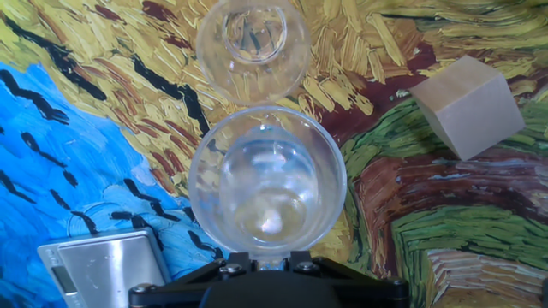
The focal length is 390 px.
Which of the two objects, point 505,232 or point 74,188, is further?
point 505,232

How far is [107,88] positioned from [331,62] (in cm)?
20.5

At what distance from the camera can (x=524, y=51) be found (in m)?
0.354

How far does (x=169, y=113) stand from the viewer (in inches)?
14.41

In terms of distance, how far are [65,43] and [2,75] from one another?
68mm

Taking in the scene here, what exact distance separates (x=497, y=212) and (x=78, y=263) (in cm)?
47.1

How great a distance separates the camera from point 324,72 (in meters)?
0.354

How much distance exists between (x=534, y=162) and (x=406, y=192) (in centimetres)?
13.8

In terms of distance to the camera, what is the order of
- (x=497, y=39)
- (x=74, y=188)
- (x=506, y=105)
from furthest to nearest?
(x=74, y=188) > (x=497, y=39) > (x=506, y=105)

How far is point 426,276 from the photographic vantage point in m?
0.483

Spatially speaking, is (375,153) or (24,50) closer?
(24,50)

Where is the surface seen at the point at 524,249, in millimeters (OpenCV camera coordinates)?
(302, 121, 472)

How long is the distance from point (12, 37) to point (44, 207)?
0.580ft

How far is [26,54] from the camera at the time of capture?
334 millimetres

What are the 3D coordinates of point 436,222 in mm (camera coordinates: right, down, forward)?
(183, 83, 445)

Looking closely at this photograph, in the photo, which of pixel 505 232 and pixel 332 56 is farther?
pixel 505 232

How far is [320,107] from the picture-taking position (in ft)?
1.214

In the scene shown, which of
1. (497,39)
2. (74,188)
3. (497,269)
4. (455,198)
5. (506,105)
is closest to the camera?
(506,105)

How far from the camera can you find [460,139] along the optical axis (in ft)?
1.083

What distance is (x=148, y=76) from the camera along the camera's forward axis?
349 millimetres

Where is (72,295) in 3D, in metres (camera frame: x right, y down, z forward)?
(-0.237, 0.169, 0.452)

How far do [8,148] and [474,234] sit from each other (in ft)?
1.666

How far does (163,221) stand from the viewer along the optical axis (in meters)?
0.425
